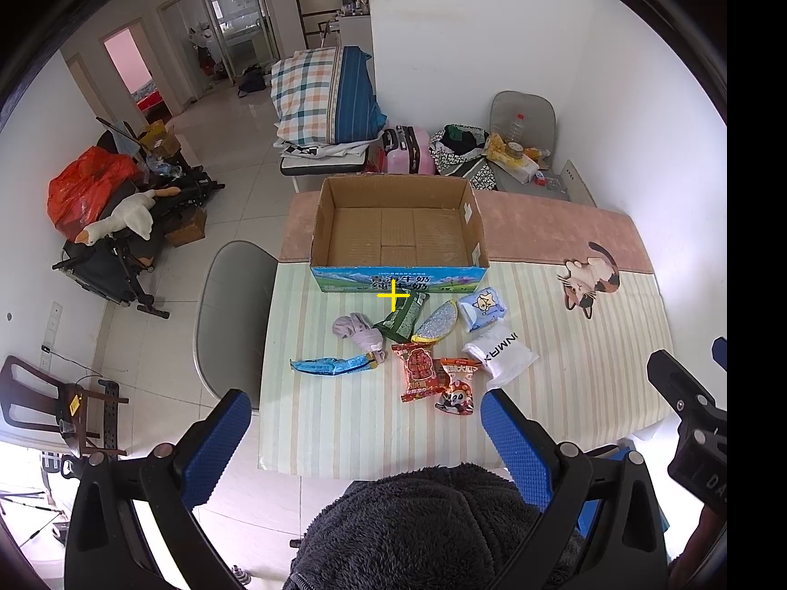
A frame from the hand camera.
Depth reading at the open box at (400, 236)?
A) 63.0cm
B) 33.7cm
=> A
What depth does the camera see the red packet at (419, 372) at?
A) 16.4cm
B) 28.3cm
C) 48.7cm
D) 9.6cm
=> C
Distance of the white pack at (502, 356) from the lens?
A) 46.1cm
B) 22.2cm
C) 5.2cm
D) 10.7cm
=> A
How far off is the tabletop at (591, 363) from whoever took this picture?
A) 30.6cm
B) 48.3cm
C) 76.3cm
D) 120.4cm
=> B
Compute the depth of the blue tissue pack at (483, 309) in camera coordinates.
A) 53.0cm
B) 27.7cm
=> A
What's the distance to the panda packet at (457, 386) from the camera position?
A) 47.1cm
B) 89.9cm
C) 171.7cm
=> A
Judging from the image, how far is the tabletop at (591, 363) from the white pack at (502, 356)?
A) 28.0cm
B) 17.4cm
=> A
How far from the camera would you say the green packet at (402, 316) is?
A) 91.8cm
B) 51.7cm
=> B
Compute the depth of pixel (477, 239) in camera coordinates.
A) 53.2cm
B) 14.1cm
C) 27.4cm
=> A
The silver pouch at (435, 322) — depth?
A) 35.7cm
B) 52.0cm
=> B
